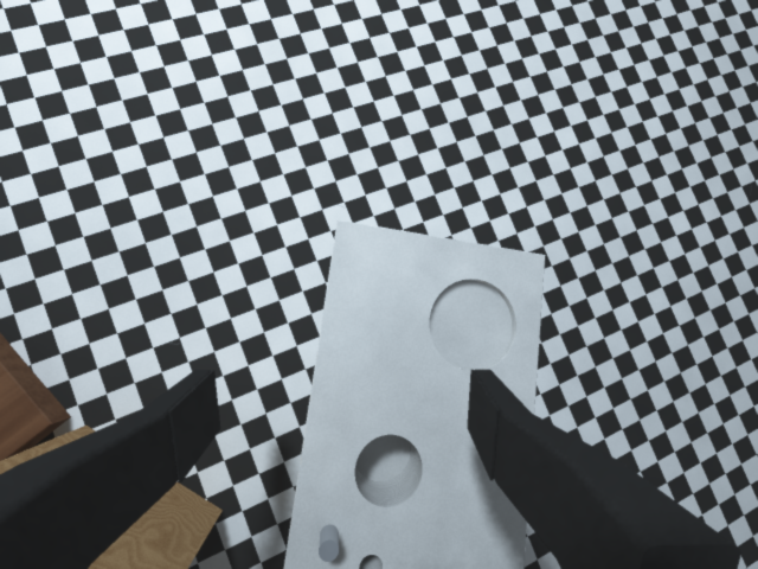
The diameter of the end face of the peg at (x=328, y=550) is 0.3 inches.
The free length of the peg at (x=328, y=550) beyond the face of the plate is 0.4 inches.
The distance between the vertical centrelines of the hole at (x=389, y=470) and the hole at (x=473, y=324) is 2.9 inches.
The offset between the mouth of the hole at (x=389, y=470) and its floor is 0.9 inches.
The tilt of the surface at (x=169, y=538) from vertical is 0°.
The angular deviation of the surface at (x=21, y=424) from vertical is 90°.
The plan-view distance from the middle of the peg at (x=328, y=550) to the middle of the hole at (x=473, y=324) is 4.2 inches.
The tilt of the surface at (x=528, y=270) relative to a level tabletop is 0°.
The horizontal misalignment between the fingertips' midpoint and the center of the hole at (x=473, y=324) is 2.5 inches.
